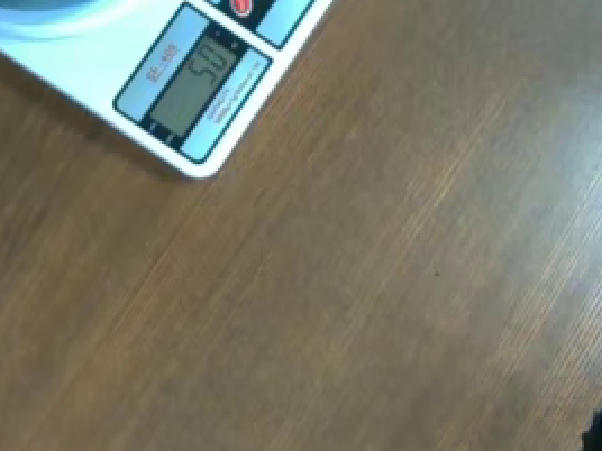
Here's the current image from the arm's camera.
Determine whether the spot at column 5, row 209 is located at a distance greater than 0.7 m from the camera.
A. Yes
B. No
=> B
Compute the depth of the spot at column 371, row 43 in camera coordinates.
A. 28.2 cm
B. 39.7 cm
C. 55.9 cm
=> B
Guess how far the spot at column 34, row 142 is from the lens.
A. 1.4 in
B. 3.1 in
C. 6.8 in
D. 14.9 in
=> D
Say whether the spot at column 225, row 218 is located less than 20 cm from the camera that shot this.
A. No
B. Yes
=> A
